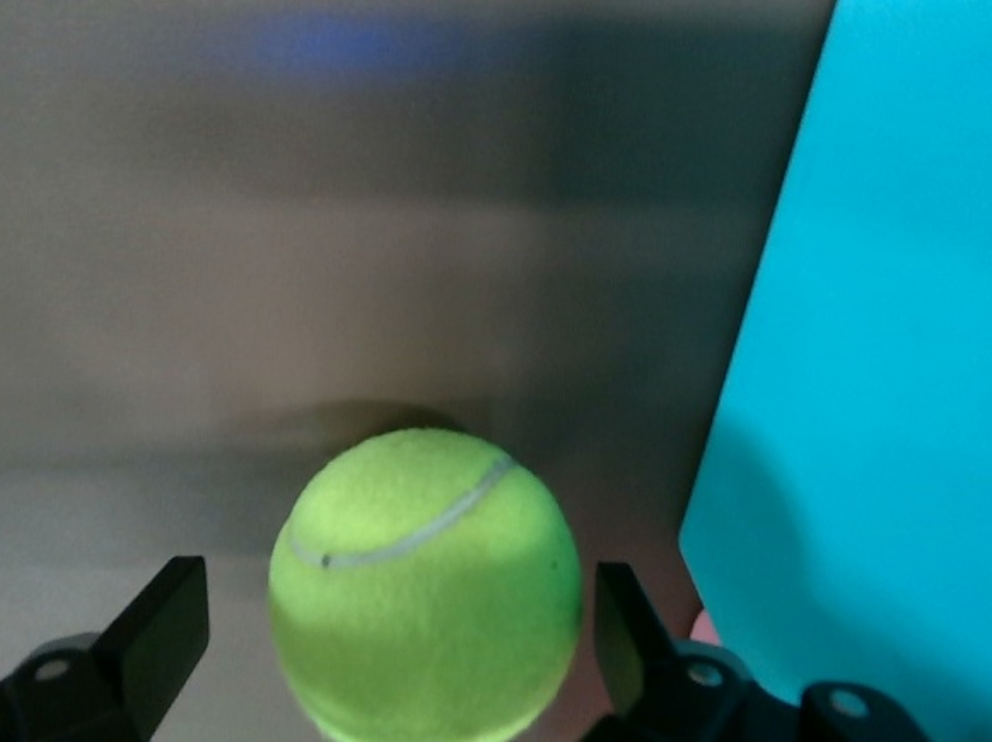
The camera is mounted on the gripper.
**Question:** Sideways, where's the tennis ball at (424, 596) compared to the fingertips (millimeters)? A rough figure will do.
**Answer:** Right: 6 mm

